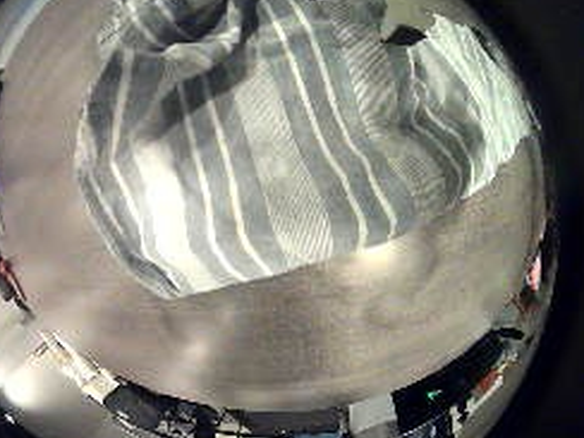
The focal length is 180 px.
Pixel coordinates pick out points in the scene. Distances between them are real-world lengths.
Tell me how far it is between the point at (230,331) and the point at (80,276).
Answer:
roughly 19.7 cm
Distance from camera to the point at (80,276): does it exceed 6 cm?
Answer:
yes
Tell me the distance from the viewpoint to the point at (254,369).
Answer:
roughly 14.6 cm
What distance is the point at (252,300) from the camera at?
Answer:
roughly 11.9 cm
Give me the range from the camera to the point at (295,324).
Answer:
roughly 12.8 cm
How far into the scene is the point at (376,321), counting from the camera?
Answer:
roughly 13.5 cm
